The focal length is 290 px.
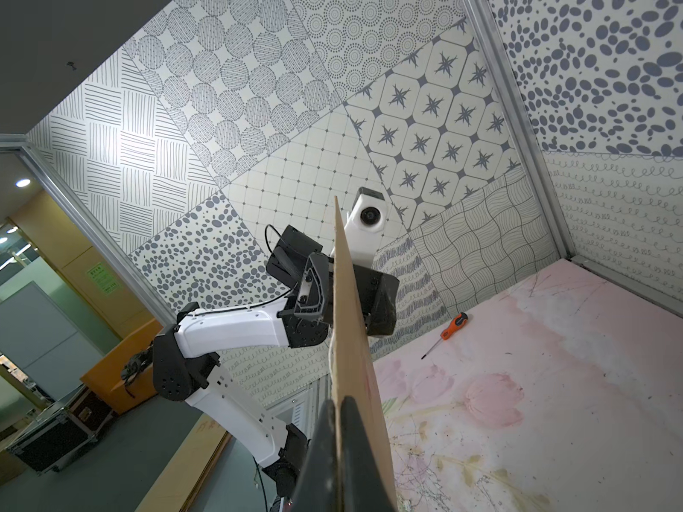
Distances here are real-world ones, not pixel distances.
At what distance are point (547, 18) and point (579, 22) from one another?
0.212ft

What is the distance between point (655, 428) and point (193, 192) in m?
0.928

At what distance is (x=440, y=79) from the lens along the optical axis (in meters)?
0.645

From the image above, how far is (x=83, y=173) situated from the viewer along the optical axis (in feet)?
2.209

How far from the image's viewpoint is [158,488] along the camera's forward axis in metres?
0.834

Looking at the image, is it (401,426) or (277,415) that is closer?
(401,426)

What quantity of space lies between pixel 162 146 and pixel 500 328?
34.97 inches

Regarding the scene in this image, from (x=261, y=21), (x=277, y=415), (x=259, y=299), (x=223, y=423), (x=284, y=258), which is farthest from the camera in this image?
(x=277, y=415)

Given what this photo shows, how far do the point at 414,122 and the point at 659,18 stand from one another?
1.267ft

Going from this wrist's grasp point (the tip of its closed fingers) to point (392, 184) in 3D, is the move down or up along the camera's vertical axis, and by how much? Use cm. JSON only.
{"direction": "up", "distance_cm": 21.6}

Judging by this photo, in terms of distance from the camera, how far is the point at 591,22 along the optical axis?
42.1 centimetres

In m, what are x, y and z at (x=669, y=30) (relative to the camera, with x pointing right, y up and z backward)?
(0.391, 0.251, -0.346)

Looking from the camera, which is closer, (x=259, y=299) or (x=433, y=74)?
(x=433, y=74)

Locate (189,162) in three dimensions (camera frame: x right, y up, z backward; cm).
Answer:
(-36.6, 21.0, -67.5)

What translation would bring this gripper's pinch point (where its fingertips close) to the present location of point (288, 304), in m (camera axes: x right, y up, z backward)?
(-0.079, -0.020, -0.338)

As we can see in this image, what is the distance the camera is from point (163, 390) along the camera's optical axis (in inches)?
18.09

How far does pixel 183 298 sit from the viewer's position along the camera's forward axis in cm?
79.8

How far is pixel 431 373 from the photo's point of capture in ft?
2.259

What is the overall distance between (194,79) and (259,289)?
494mm

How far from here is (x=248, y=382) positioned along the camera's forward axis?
0.902 m

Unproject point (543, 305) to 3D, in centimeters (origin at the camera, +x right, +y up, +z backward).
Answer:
(46.1, -10.5, -67.0)

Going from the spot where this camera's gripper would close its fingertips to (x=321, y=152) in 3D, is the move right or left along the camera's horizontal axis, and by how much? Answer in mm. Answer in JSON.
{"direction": "left", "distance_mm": 46}

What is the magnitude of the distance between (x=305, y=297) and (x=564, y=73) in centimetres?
58.5

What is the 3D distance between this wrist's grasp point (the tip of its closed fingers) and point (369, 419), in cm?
2.9

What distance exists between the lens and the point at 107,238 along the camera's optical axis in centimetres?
72.0

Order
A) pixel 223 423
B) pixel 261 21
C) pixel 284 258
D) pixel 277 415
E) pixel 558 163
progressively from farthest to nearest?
pixel 277 415 > pixel 558 163 > pixel 261 21 > pixel 223 423 > pixel 284 258
